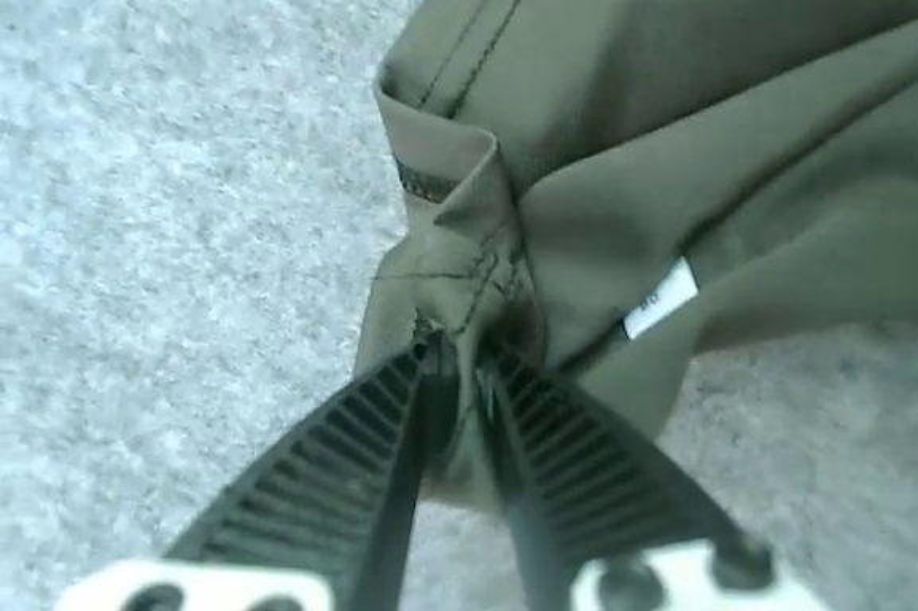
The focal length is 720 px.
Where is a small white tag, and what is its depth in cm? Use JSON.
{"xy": [659, 299], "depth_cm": 14.0}
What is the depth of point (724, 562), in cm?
7.7
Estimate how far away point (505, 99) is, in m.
0.14
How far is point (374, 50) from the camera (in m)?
0.14
